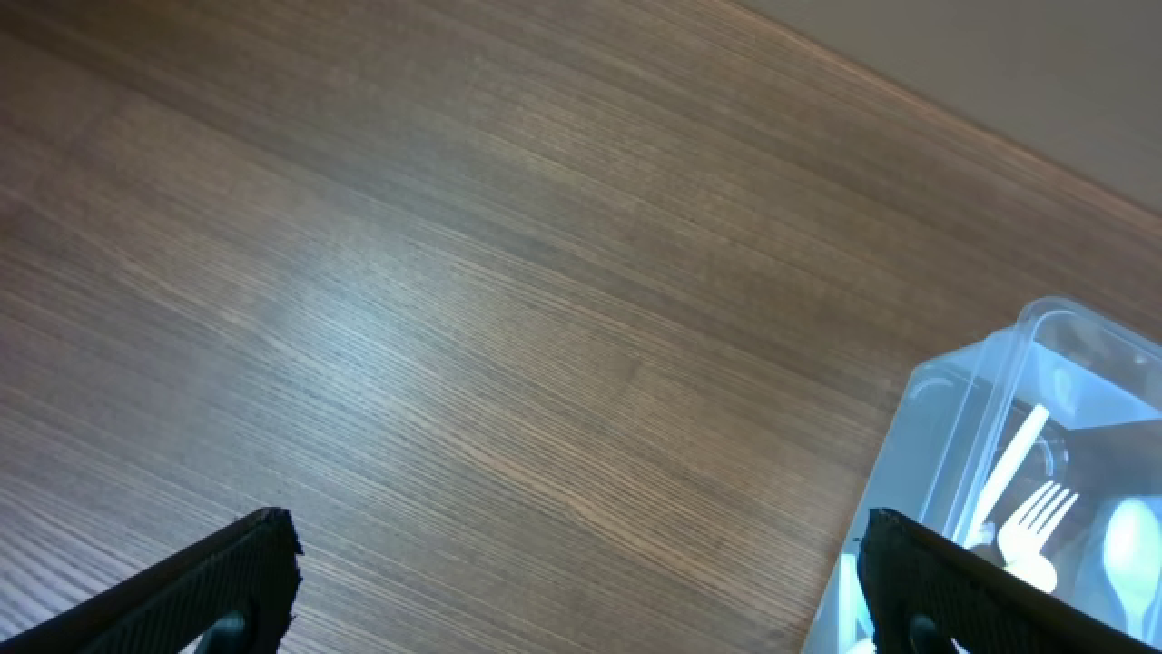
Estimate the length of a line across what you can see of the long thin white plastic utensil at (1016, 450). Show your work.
Actual size ≈ 8.9 cm
Endpoints: (969, 527), (1044, 407)
Apparent size = √((1044 − 969)² + (527 − 407)²) = 142 px
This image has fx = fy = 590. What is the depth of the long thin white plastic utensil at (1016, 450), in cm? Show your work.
Distance = focal length × actual size / apparent size = 590 × 8.9 / 142 = 37.0 cm
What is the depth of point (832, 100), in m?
0.418
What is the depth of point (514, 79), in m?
0.397
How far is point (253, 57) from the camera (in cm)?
38.3
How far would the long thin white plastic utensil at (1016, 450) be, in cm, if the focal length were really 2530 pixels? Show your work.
Distance = focal length × actual size / apparent size = 2530 × 8.9 / 142 = 158.6 cm
